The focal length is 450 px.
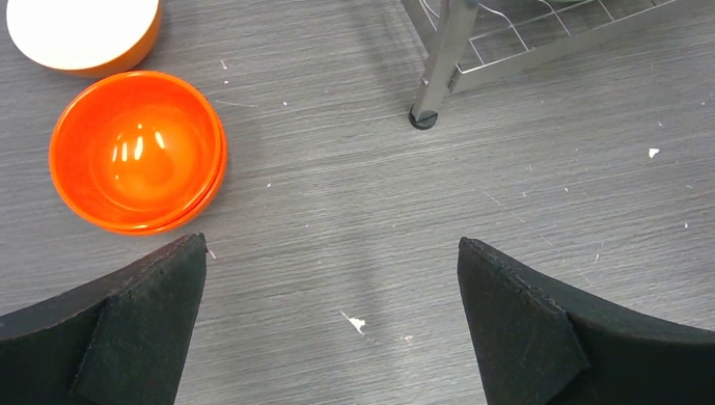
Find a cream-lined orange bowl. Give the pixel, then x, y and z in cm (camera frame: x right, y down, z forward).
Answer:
(83, 7), at (-21.7, -15.4, 33.9)

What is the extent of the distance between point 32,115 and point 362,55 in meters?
0.287

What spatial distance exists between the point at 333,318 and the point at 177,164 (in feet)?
0.521

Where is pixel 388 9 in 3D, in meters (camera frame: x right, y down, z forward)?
(0.028, -0.175, 0.403)

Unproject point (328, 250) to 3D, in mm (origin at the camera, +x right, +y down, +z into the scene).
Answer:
(-23, 37, 345)

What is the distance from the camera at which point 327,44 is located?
0.392 metres

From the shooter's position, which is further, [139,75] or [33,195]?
[33,195]

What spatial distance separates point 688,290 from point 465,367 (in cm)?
18.1

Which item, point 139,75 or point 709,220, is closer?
point 139,75

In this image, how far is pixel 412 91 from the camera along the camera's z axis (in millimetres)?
383

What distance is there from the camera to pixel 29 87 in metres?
0.370

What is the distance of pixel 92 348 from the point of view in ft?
0.260

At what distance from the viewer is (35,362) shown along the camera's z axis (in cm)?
6.4

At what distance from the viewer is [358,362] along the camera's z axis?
1.066 ft

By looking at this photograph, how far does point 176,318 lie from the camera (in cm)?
12.1

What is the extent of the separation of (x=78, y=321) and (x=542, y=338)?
0.086 m

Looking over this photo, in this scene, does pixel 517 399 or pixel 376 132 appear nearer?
pixel 517 399

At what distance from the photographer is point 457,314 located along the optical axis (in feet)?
1.103
